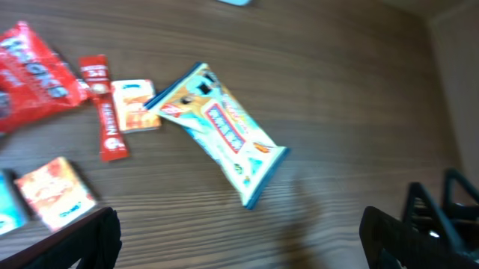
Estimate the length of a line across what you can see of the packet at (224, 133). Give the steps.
Real span ≈ 21.7 cm
Edge pixels: (174, 83), (269, 179)
Apparent span = √((269 − 174)² + (179 − 83)²) = 135 px
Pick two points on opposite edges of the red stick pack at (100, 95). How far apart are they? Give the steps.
Real span ≈ 15.5 cm
Edge pixels: (92, 56), (115, 159)
Apparent span = √((115 − 92)² + (159 − 56)²) = 106 px
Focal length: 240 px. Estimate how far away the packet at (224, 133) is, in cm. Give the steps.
Depth = focal length × real span / apparent span = 240 × 21.7 / 135 = 38.6 cm
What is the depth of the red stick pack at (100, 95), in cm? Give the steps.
Depth = focal length × real span / apparent span = 240 × 15.5 / 106 = 35.1 cm
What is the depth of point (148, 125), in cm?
34.9
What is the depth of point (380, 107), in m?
0.63
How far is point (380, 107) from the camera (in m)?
0.63
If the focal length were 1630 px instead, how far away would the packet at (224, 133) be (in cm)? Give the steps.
Depth = focal length × real span / apparent span = 1630 × 21.7 / 135 = 262.0 cm
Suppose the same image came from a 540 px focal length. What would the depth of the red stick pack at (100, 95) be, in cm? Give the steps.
Depth = focal length × real span / apparent span = 540 × 15.5 / 106 = 79.0 cm
